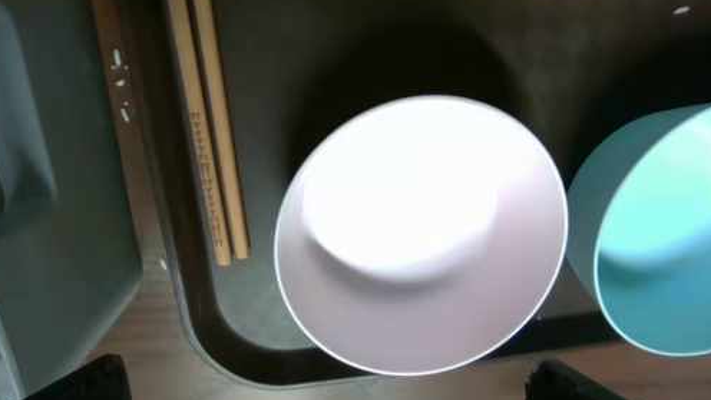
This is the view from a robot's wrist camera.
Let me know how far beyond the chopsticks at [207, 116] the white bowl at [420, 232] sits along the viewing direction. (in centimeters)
Estimated 3.2 cm.

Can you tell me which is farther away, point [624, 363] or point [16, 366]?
Point [624, 363], I'd say.

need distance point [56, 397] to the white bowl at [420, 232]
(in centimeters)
Around 18.2 cm, point to point.

